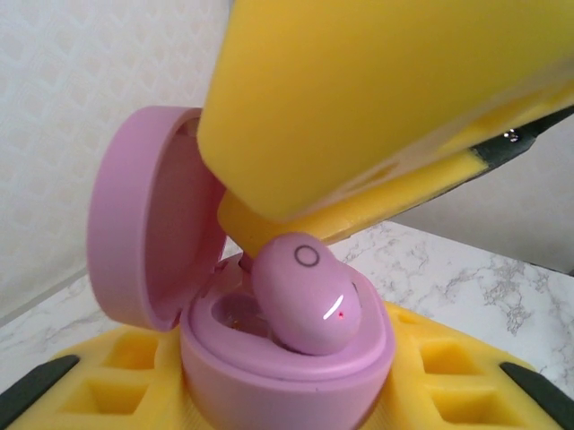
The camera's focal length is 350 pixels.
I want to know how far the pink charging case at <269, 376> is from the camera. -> 49 mm
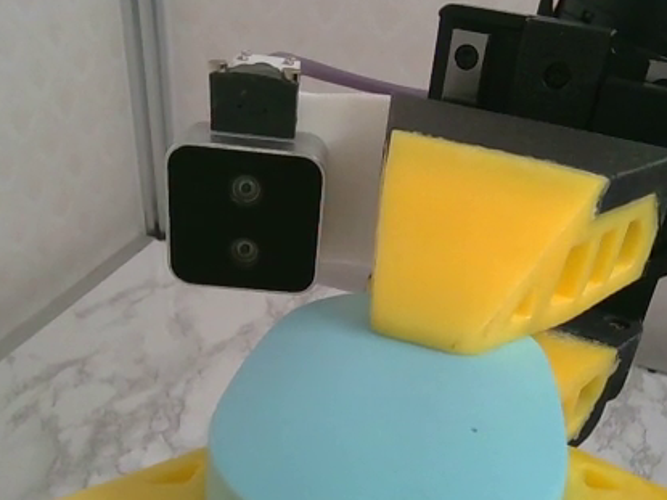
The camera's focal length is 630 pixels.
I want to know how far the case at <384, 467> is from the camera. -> 61 mm
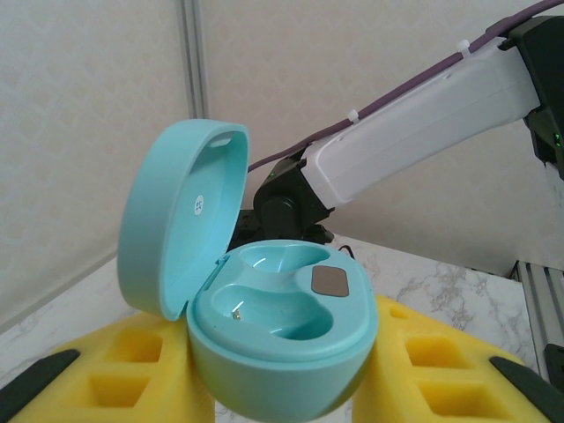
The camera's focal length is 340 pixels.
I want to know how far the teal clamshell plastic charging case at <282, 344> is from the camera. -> 66 mm
